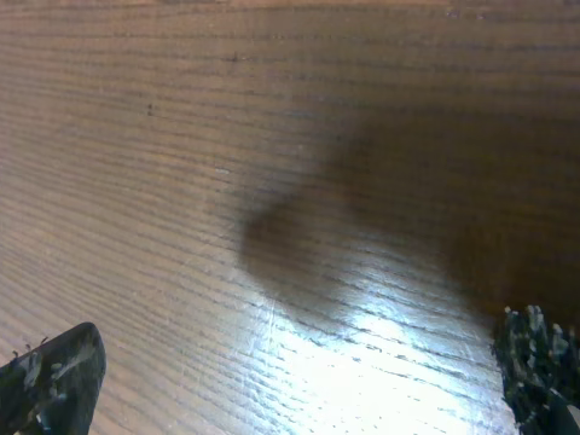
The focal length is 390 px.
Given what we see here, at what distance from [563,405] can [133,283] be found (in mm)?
138

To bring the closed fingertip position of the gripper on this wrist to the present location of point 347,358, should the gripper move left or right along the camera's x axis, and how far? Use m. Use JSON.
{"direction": "right", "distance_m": 0.018}

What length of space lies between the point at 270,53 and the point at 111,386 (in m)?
0.15

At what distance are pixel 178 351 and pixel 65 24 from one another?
0.14 metres

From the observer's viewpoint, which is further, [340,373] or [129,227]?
[129,227]

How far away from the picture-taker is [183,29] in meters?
0.13

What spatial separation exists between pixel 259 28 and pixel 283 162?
42mm

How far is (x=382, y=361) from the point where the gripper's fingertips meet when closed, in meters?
0.03

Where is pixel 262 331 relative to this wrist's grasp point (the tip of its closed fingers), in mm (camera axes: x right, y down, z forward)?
(-8, 3, 34)

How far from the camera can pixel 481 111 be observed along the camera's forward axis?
9.6 cm

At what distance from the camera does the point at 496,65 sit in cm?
9.4

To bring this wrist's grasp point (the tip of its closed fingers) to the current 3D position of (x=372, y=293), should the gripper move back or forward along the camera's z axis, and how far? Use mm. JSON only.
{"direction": "forward", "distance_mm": 17}

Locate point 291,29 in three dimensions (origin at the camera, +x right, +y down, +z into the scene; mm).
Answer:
(1, -55, 115)

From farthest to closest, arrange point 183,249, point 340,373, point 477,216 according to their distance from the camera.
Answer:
point 183,249 → point 340,373 → point 477,216

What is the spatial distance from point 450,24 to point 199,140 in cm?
8.2

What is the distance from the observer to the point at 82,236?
0.534 ft

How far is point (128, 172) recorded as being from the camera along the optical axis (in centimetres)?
14.8

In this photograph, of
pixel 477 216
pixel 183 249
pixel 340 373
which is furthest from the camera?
pixel 183 249

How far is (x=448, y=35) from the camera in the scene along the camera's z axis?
9.7 centimetres

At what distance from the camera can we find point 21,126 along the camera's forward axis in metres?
0.17

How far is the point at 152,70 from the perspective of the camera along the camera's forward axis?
139 millimetres

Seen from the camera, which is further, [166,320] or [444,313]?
[166,320]

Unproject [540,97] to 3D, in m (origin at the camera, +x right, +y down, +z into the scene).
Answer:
(0.058, -0.028, 0.090)

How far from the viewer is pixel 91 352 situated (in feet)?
0.30

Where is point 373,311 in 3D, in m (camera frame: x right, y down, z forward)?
(0.024, 0.027, 0.113)

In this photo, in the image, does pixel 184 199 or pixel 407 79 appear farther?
pixel 184 199

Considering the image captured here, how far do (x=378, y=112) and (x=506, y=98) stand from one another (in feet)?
0.10
